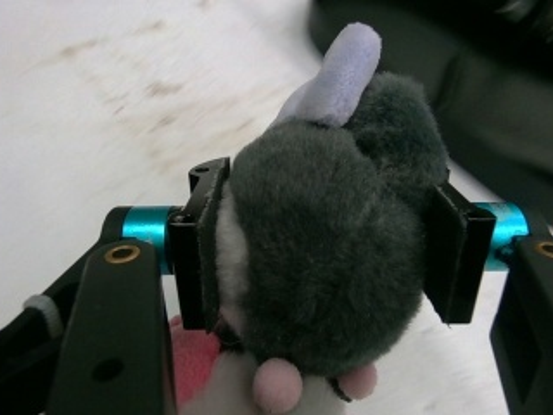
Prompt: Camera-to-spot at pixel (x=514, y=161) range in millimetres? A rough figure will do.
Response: Approximately 211 millimeters.

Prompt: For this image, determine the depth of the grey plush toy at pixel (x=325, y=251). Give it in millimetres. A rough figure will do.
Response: Depth: 86 millimeters.

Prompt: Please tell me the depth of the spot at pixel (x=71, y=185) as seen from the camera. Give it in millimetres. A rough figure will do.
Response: Close to 199 millimeters.

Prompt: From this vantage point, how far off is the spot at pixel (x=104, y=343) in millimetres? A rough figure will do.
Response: Approximately 53 millimeters.

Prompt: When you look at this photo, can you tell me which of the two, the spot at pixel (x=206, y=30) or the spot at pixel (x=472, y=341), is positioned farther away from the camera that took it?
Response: The spot at pixel (x=206, y=30) is further away.

